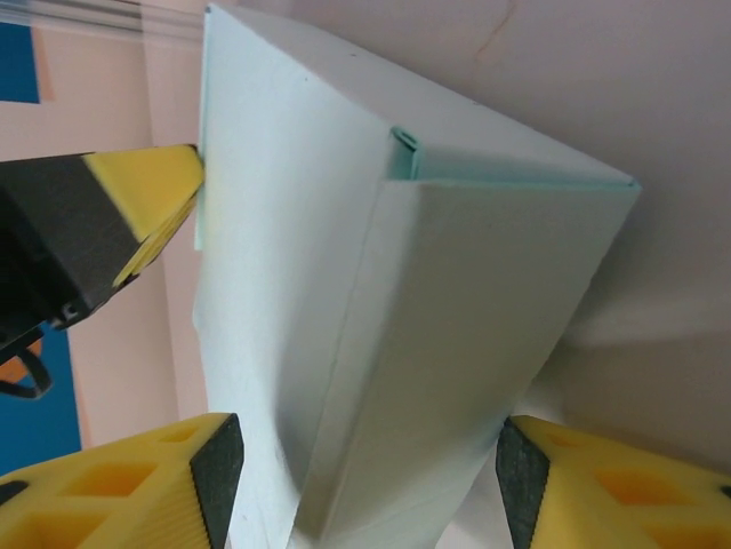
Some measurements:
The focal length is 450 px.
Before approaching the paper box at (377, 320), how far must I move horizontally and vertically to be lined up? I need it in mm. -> right 1 mm, up 42 mm
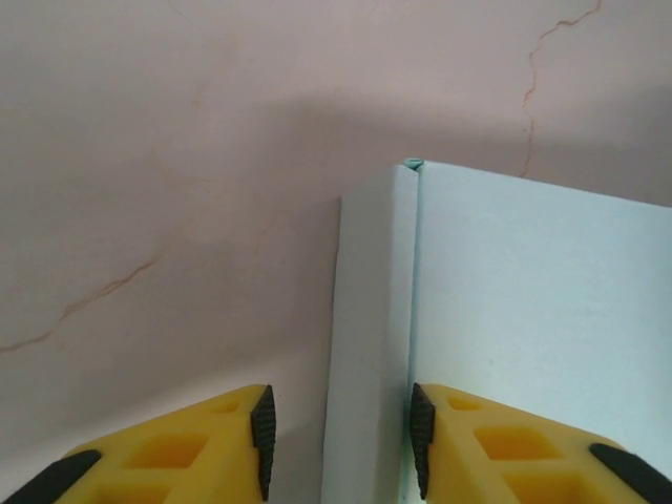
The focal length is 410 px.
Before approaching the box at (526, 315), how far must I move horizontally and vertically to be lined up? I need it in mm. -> right 47 mm, up 12 mm
